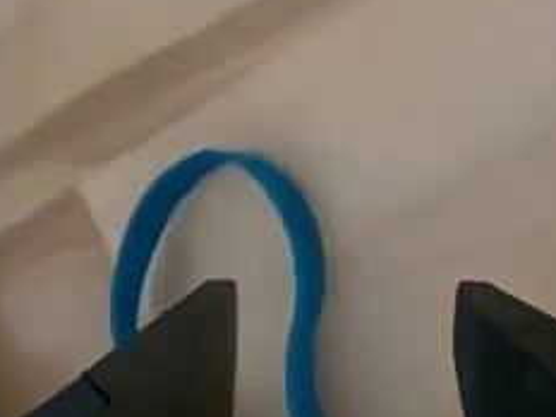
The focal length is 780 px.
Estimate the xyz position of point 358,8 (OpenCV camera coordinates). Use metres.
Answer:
(0.018, -0.044, 0.171)

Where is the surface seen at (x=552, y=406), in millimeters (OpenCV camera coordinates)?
(27, 19, 78)

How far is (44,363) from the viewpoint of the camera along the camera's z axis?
208 millimetres

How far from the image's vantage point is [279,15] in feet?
0.581

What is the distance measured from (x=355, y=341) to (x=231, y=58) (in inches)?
2.82

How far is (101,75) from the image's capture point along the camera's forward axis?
194 millimetres

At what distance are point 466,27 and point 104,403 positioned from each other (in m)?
0.123

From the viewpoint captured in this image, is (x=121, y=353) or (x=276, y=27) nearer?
(x=121, y=353)

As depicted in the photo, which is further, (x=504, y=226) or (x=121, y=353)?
(x=504, y=226)

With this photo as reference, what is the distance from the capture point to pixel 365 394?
179 mm

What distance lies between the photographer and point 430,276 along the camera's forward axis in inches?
6.76

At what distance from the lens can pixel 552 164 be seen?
0.529 ft

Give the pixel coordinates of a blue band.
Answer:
[303, 365]

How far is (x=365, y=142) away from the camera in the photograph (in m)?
0.173

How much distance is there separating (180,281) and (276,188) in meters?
0.036

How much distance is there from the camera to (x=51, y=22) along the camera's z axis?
19.7cm

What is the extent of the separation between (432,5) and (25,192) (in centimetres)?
11.5
